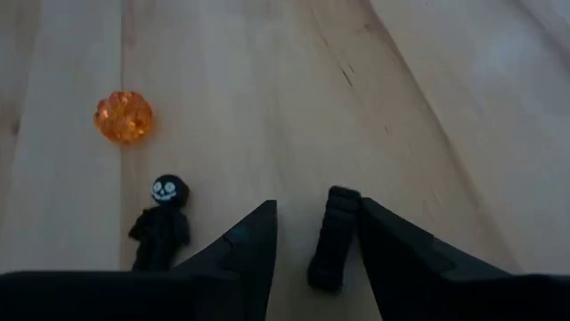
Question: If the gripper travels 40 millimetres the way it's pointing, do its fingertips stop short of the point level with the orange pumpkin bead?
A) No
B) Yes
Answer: A) No

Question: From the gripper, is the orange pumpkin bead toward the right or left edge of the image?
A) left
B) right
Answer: A) left

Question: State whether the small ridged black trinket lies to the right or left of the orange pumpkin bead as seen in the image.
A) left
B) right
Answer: B) right

